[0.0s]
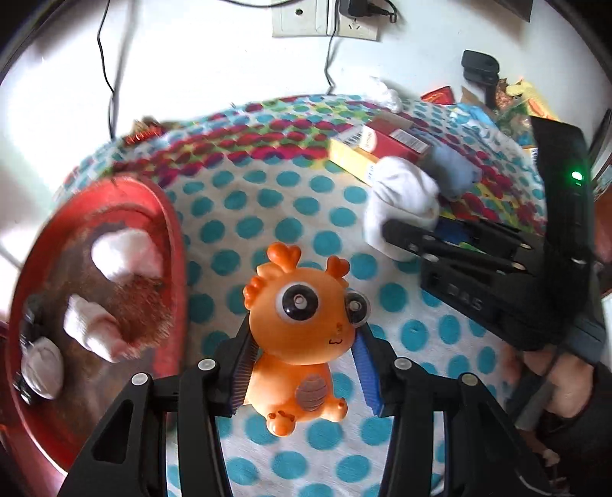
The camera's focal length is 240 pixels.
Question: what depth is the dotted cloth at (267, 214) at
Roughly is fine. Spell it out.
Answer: twenty-one centimetres

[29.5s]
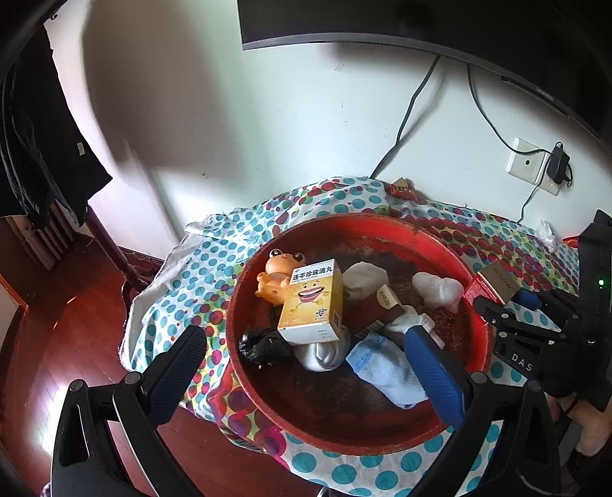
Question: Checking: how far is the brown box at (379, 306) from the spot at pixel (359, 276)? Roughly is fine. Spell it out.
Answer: five centimetres

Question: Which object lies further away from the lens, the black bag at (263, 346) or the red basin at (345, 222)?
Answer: the red basin

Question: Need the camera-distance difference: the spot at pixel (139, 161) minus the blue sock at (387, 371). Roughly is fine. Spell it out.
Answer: forty-one centimetres

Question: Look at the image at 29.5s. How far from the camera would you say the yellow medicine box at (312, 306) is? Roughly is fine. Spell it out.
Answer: twenty-one centimetres

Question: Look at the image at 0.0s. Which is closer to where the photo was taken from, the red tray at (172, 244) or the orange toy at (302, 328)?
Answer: the orange toy

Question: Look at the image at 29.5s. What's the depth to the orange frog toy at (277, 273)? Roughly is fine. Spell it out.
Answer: twenty-eight centimetres

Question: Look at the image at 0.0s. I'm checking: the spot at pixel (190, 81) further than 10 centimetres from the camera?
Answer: yes

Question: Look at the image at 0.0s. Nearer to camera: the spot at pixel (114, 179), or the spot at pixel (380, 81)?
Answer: the spot at pixel (114, 179)

